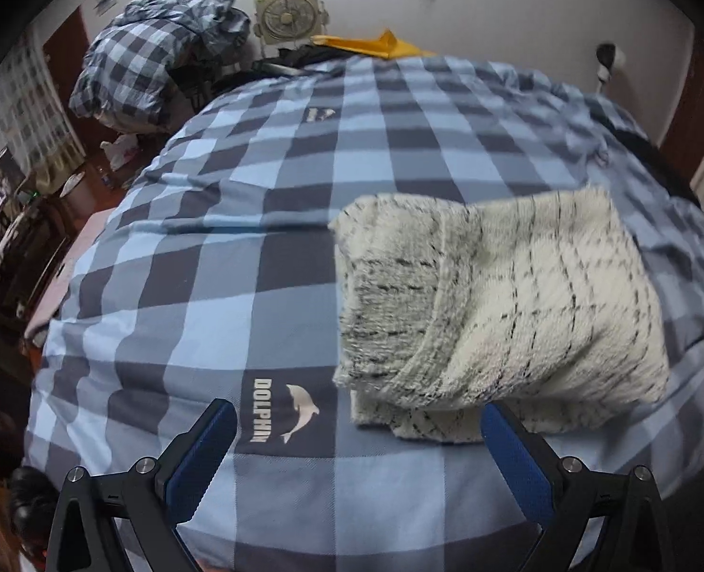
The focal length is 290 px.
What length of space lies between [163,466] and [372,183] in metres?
0.337

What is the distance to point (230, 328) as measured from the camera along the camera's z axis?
0.781ft

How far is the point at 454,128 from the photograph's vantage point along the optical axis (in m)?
0.422

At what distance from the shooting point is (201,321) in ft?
0.804

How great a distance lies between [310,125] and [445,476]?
529 mm

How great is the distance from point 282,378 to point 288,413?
0.089 ft

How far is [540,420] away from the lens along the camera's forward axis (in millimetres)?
158

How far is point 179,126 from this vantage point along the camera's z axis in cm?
110.2

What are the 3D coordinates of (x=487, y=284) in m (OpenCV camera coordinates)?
(0.075, -0.002, 0.150)

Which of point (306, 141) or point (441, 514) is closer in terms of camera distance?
point (441, 514)

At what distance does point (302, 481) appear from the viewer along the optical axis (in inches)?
6.45

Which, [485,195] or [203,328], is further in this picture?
[485,195]

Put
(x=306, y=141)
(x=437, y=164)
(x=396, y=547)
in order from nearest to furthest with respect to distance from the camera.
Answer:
(x=396, y=547) → (x=437, y=164) → (x=306, y=141)

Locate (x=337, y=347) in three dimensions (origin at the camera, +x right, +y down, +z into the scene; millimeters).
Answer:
(-11, 46, 219)

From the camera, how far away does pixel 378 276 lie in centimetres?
13.8

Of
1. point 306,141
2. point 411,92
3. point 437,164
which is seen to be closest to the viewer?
point 437,164

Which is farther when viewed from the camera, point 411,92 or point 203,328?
point 411,92

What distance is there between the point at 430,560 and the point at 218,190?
443 millimetres

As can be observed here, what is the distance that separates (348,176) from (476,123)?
0.288 metres

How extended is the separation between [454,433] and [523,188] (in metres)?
0.313

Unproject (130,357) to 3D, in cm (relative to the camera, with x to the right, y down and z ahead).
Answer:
(-22.0, 6.4, 22.1)

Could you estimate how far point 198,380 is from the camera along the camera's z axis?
0.210 m

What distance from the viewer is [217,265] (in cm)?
28.1
